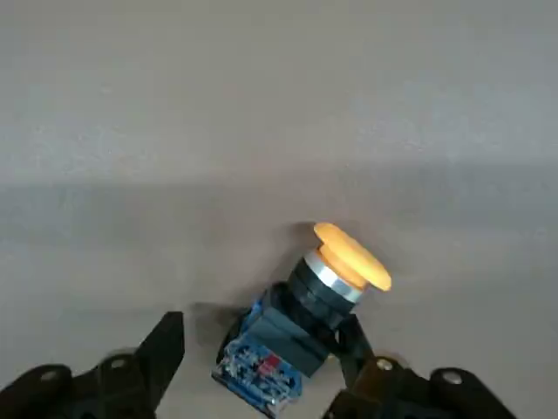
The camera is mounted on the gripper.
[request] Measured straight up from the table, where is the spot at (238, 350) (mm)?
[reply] approx. 22 millimetres
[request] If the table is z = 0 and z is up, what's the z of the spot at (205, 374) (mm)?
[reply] approx. 0 millimetres
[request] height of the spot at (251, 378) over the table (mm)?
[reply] approx. 22 millimetres
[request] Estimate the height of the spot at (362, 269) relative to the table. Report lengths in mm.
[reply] approx. 26 millimetres
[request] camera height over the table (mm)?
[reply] approx. 141 millimetres
